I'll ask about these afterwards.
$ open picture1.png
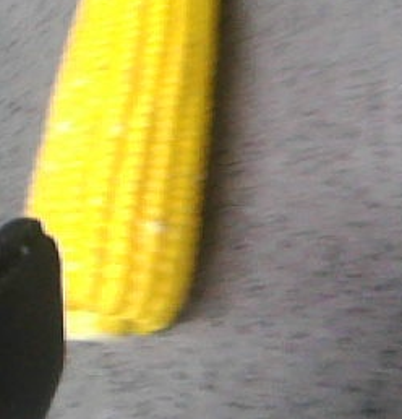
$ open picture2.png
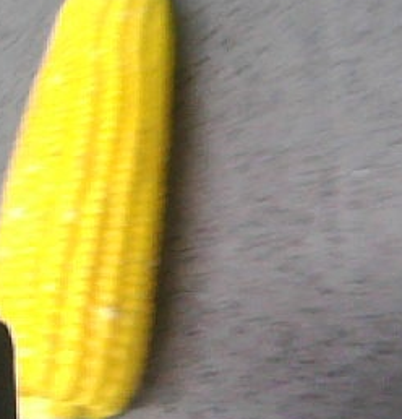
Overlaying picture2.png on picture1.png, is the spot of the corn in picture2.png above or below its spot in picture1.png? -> below
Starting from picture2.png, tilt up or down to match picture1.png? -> down
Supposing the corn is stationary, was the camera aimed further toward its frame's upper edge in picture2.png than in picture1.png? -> yes
